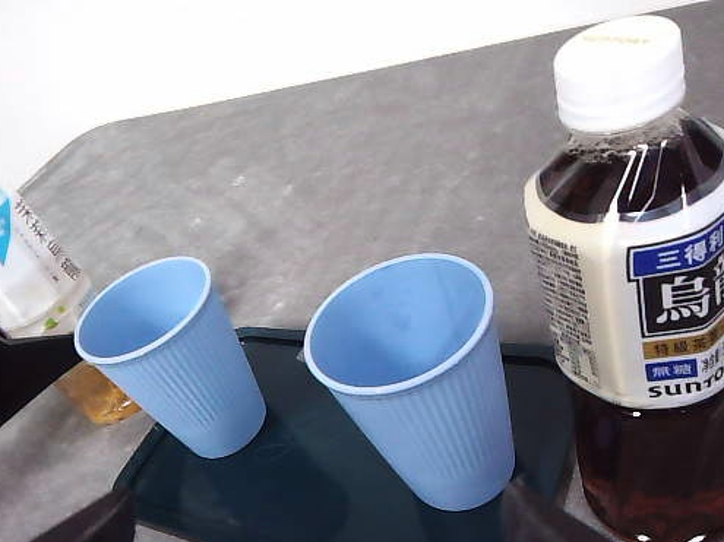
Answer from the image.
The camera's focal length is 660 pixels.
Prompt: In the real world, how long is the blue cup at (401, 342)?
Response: about 11.6 cm

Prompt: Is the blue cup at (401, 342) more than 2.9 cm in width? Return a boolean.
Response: true

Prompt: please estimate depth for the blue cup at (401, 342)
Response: about 32.5 cm

